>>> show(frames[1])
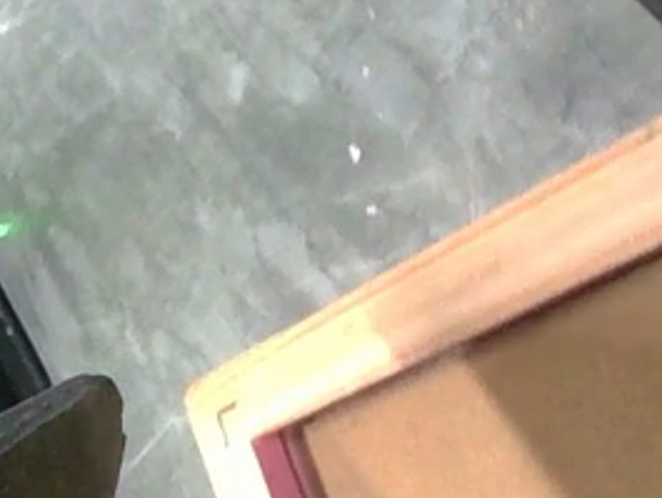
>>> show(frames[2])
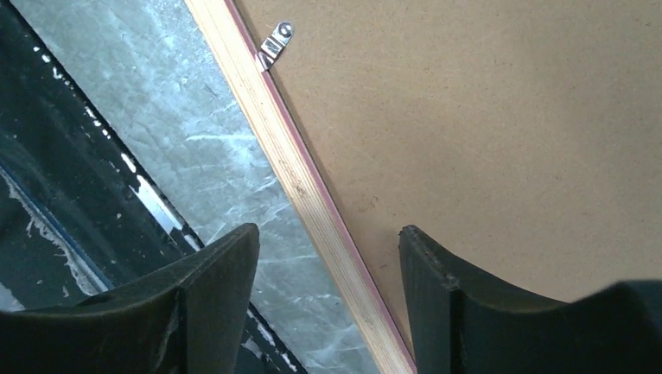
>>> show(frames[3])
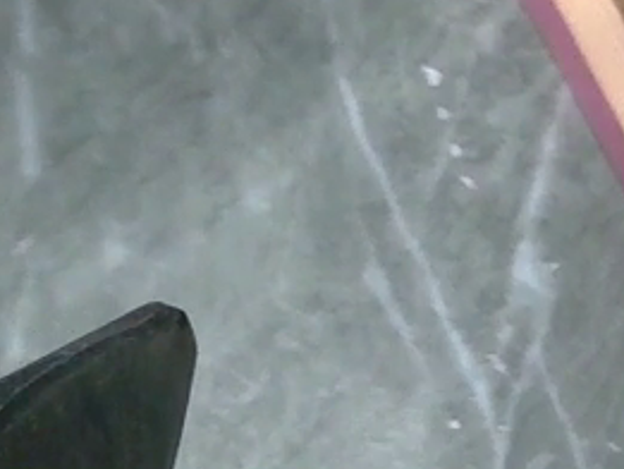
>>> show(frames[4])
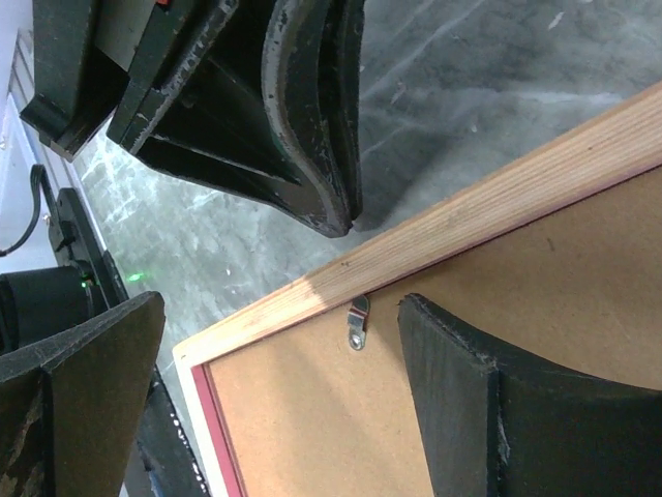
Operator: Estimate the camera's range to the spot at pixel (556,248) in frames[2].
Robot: It's about 17.8 cm away.
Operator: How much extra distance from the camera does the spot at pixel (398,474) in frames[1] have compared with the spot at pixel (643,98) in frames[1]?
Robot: Around 2.9 cm deeper.
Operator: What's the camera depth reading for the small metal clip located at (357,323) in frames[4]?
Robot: Somewhere near 17.0 cm.
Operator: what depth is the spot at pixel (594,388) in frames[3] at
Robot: 29.2 cm, roughly.
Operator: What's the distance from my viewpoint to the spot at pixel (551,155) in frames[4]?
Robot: The camera is 11.4 cm from the spot at pixel (551,155) in frames[4].
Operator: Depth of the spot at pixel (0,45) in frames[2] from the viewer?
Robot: About 18.7 cm.
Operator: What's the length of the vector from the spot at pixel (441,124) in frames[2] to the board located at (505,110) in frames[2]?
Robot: I'd say 2.8 cm.
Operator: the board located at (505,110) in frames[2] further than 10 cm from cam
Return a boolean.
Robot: True
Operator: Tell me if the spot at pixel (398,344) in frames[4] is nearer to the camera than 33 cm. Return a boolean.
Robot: True
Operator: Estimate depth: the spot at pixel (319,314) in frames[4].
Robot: Its depth is about 17.8 cm.
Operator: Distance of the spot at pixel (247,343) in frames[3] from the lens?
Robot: Its depth is about 27.4 cm.
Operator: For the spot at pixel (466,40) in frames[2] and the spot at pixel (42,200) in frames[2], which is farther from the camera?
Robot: the spot at pixel (42,200) in frames[2]
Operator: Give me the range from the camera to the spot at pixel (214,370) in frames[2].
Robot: That's 9.7 cm.
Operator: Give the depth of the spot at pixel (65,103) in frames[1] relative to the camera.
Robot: About 26.5 cm.
